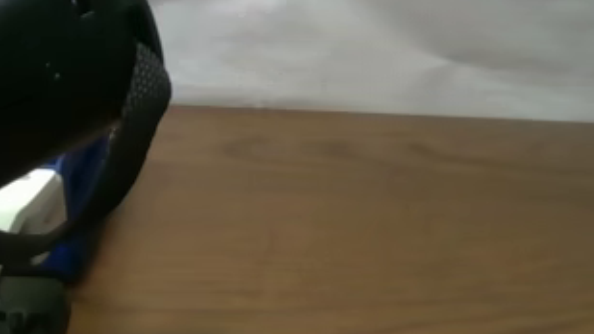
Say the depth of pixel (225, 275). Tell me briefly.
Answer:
It's roughly 38.7 centimetres from the lens.
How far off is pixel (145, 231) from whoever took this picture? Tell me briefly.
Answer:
It's roughly 42.1 centimetres from the lens.
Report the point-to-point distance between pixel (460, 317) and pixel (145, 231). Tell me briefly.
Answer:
Looks like 20.9 centimetres.
